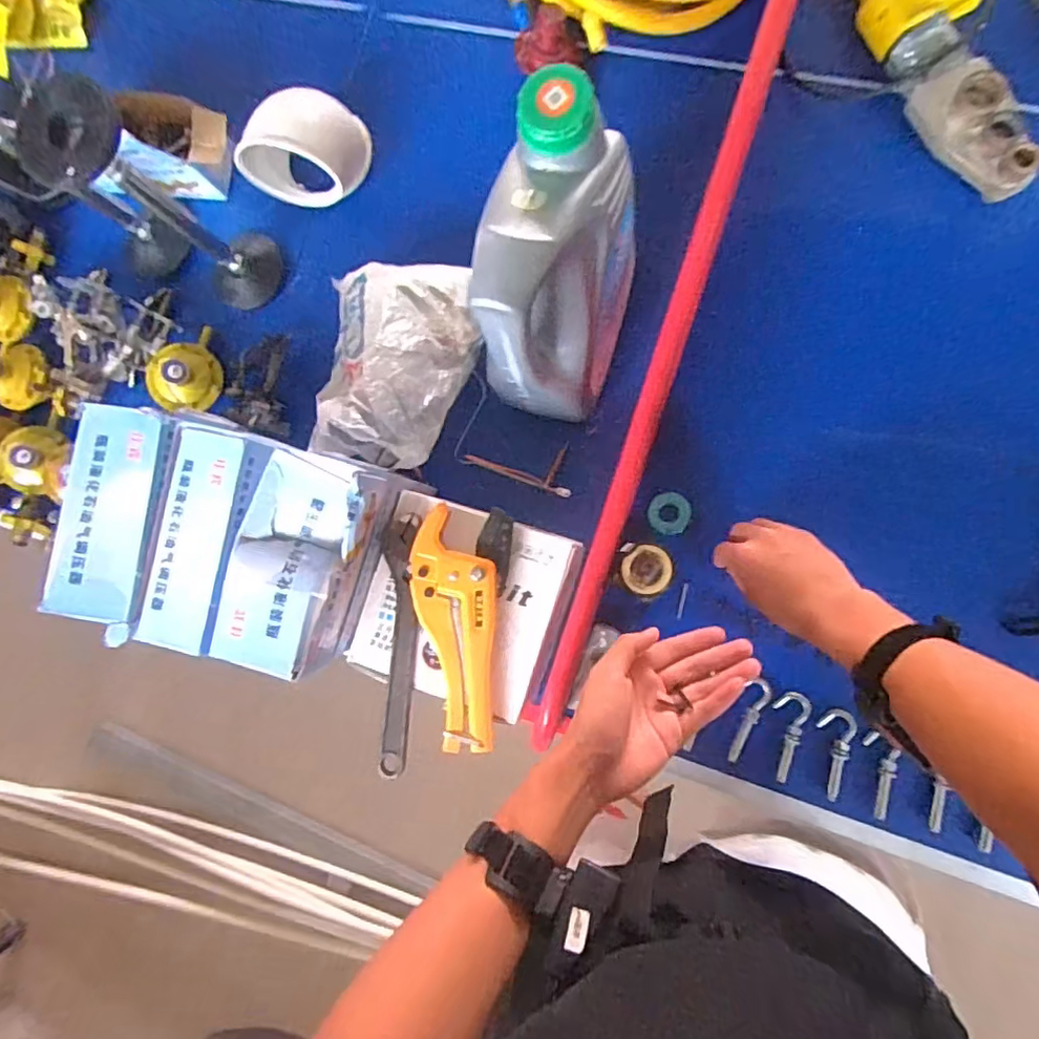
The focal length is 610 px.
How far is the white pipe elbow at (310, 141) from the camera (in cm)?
69.6
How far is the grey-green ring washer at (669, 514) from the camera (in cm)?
66.0
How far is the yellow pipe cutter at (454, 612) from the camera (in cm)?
55.5
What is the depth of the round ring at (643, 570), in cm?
63.5
